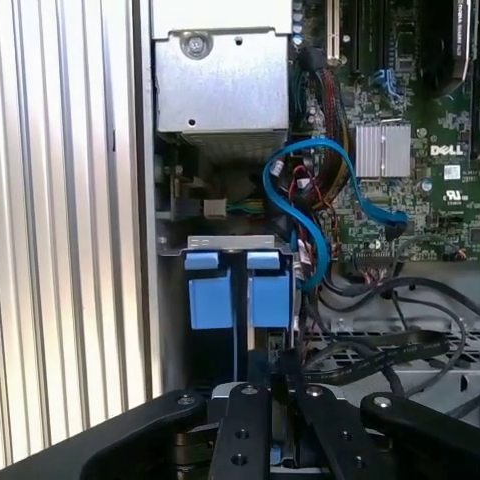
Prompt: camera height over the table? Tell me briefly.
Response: The lens's height over the table is 362 mm.

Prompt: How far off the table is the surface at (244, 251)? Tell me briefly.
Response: The surface at (244, 251) is 156 mm above the table.

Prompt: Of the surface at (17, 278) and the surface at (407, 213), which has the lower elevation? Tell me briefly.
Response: Of the surface at (17, 278) and the surface at (407, 213), the surface at (17, 278) is lower.

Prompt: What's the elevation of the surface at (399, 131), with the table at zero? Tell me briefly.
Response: Relative to the table, the height of the surface at (399, 131) is 38 mm.

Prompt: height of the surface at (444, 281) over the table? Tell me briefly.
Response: The surface at (444, 281) is 19 mm above the table.

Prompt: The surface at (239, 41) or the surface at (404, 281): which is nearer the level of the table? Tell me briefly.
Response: The one that's lower is the surface at (404, 281).

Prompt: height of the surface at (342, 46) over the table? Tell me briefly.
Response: Measured up from the table, the surface at (342, 46) is at 33 mm.

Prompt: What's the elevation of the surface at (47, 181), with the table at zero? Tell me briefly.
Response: The surface at (47, 181) is 0 mm above the table.

